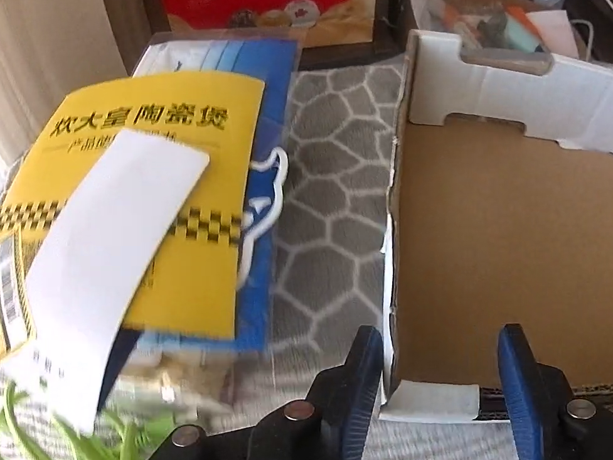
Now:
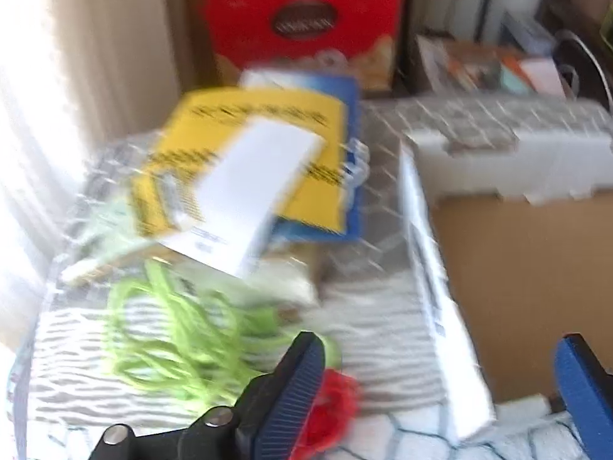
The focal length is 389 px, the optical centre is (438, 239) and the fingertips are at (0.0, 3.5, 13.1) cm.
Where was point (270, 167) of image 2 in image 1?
[131, 224]
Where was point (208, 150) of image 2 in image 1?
[53, 200]
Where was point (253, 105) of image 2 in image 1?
[130, 107]
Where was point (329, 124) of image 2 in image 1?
[233, 127]
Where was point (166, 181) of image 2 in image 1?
[6, 261]
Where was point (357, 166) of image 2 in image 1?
[269, 199]
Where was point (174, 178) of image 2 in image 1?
[13, 255]
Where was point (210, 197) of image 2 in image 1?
[43, 292]
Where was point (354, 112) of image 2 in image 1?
[286, 94]
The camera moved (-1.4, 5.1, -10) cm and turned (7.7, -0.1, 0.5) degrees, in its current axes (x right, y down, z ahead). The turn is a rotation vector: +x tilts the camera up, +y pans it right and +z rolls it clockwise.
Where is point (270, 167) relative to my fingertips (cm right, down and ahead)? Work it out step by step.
Match in image 1: (131, 224)
Lens distortion: too large to triangulate
Depth by eye ≈ 20.1 cm
Right of the camera ≈ -9.4 cm
Down from the camera ≈ -4.0 cm
From the fingertips = (right, down, depth) − fingertips = (-9.4, -4.0, 20.1) − (0.0, 3.5, 13.1) = (-9.4, -7.5, 7.0) cm
Between the fingers? no
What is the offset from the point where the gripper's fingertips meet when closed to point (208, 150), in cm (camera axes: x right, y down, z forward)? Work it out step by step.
Match in image 1: (53, 200)
Lens distortion: too large to triangulate
Depth by eye ≈ 19.4 cm
Right of the camera ≈ -13.4 cm
Down from the camera ≈ -5.2 cm
From the fingertips = (right, down, depth) − fingertips = (-13.4, -5.2, 19.4) − (0.0, 3.5, 13.1) = (-13.4, -8.7, 6.3) cm
Between the fingers? no
